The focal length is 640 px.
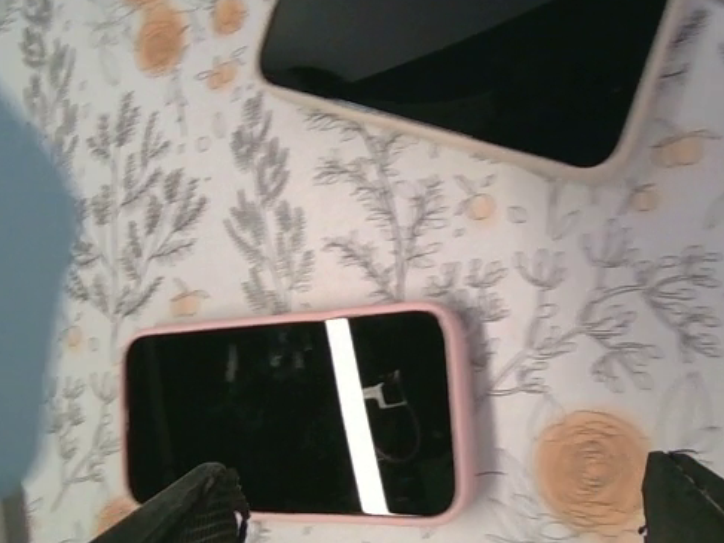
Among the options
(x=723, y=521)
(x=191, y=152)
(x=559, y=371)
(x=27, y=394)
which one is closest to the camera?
(x=723, y=521)

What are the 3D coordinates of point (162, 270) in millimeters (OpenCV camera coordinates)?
(-86, -1, 289)

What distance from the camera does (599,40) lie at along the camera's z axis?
19.6cm

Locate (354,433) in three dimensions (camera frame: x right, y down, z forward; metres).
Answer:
(-0.002, 0.057, 0.227)

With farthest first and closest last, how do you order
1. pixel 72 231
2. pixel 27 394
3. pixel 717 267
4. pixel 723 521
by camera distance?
pixel 717 267 > pixel 72 231 > pixel 27 394 > pixel 723 521

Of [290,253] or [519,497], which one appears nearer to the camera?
[519,497]

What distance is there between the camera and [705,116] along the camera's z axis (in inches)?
7.47

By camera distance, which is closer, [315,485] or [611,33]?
[611,33]

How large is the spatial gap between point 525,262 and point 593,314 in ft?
0.094

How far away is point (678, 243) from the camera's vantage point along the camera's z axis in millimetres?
191

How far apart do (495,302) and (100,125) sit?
0.209m

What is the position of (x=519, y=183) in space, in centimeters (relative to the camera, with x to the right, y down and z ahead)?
(5.5, -3.0, 21.7)

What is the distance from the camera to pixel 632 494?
0.193 m

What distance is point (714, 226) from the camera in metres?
0.186

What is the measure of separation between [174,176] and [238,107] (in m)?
0.043

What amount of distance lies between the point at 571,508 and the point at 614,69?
0.142 metres

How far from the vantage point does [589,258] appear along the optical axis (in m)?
0.204

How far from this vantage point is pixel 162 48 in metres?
0.299

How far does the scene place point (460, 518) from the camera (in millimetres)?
219

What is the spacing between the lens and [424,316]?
0.717ft

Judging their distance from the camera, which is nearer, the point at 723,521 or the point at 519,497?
the point at 723,521

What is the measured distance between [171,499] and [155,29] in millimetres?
269

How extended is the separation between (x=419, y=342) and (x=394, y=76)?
95 millimetres
